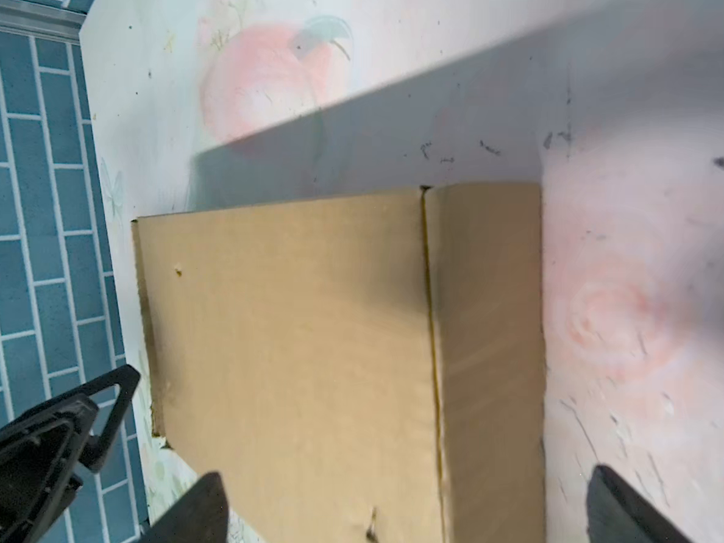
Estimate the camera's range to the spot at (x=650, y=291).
11.5cm
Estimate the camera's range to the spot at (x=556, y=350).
14.0cm
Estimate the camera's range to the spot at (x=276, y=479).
19.8cm
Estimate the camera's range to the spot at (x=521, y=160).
13.9cm
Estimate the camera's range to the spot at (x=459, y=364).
11.5cm
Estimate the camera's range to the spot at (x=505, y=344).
12.8cm
